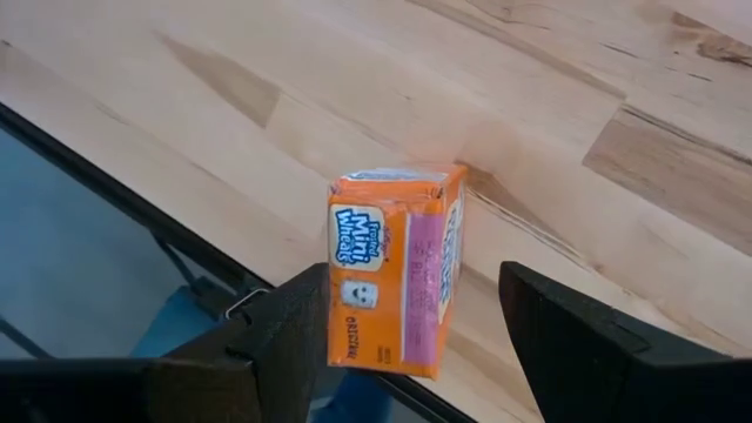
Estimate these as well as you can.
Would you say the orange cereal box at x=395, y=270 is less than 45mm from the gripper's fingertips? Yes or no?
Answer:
yes
